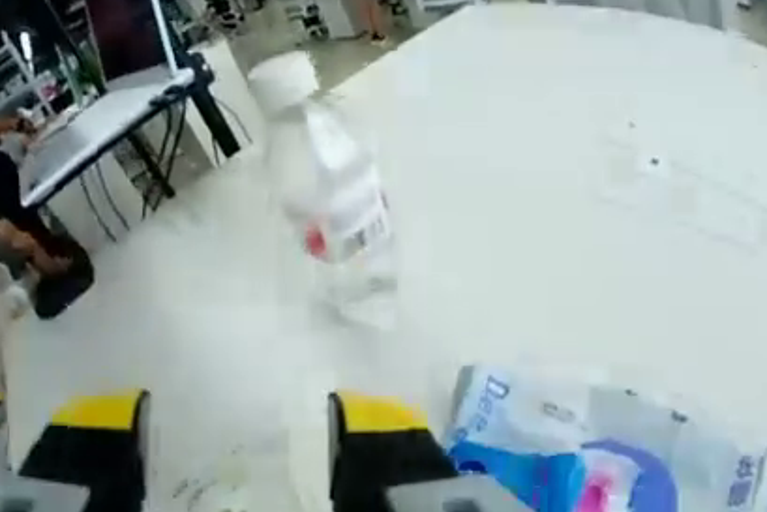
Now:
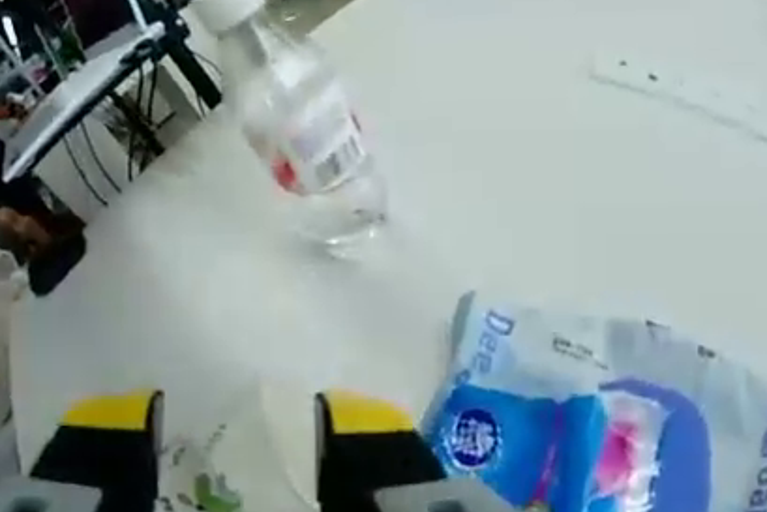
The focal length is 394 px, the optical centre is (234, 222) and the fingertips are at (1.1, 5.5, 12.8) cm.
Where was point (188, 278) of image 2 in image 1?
[200, 324]
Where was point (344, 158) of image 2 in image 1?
[370, 233]
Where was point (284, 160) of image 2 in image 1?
[317, 231]
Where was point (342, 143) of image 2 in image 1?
[371, 221]
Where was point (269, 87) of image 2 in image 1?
[313, 167]
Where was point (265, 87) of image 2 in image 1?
[309, 166]
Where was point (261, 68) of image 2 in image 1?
[307, 148]
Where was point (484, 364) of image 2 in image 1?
[481, 424]
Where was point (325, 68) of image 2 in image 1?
[364, 152]
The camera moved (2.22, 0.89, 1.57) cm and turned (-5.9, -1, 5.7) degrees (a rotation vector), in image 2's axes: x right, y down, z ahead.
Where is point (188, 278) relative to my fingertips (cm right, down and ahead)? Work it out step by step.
Match in image 1: (200, 324)
Lens distortion: small
Without the rotation = (200, 324) rotated by (5.9, 1, -5.7) degrees = (216, 284)
Shift in x = 216 - 188 = 28 px
Pixels from centre = 216 - 234 = -18 px
Depth = (focal length * move right - pixels from centre * move ahead) / shift = (394 * 2.22 - (-18) * 1.57) / 28 = (874.68 - (-28.26)) / 28 = 902.94 / 28 = 32.2 cm
Right of the camera = (x - centre x) * depth / focal length = (188 - 234) * 32.2 / 394 = -3.8 cm
Down from the camera = (y - centre y) * depth / focal length = (278 - 222) * 32.2 / 394 = 4.6 cm
Offset = (right, down, depth) - fingertips = (-3.8, 4.6, 32.2) - (1.1, 5.5, 12.8) = (-4.9, -0.9, 19.4) cm
If I closed now, would that point be between the fingertips? no
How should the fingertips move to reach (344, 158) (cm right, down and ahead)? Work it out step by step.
Match in image 1: (370, 233)
Lens distortion: small
Without the rotation = (370, 233) rotated by (5.9, 1, -5.7) degrees = (377, 178)
Shift in x = 377 - 344 = 33 px
Pixels from centre = 377 - 234 = 143 px
Depth = (focal length * move right - pixels from centre * move ahead) / shift = (394 * 2.22 - 143 * 1.57) / 33 = (874.68 - 224.51) / 33 = 650.17 / 33 = 19.7 cm
Right of the camera: about 5.7 cm
Down from the camera: about -3.3 cm
Offset = (right, down, depth) - fingertips = (5.7, -3.3, 19.7) - (1.1, 5.5, 12.8) = (4.6, -8.8, 6.9) cm
If I closed now, would that point be between the fingertips? no
